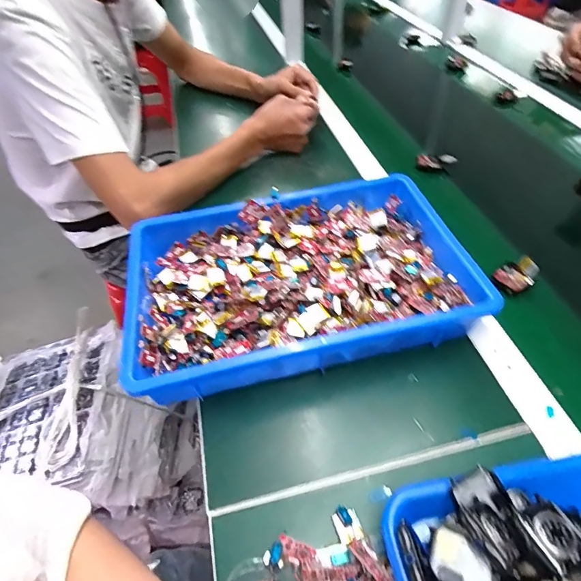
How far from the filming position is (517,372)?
39.0cm

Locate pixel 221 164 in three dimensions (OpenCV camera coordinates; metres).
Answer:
(-0.120, -0.221, 0.692)

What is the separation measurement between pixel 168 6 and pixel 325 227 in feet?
4.709

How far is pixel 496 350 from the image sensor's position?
0.400m

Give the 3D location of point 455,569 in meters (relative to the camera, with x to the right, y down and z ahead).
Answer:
(0.106, 0.180, 0.256)

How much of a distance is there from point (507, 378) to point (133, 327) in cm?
38.0

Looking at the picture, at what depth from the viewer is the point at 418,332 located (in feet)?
1.263

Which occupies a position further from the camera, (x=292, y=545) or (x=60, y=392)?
(x=60, y=392)

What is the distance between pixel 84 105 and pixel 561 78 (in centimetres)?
97.8

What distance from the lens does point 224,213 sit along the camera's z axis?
0.520 metres

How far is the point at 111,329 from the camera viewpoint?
0.822m

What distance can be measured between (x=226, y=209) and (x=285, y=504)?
13.71 inches

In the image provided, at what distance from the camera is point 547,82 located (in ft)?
2.906

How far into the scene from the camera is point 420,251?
48.5 centimetres

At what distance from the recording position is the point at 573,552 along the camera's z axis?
0.826 feet

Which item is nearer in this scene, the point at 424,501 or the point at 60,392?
the point at 424,501

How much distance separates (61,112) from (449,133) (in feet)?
3.659

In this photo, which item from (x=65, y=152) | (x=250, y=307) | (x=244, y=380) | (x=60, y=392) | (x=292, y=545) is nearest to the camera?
(x=292, y=545)

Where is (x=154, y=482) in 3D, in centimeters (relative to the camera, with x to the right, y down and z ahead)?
(-26.2, 36.9, 76.3)

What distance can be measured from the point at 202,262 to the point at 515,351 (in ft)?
1.219

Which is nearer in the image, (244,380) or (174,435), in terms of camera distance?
(244,380)

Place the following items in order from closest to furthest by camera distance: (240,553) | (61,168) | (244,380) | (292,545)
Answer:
(292,545)
(240,553)
(244,380)
(61,168)

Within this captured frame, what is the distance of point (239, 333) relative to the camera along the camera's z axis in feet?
1.384
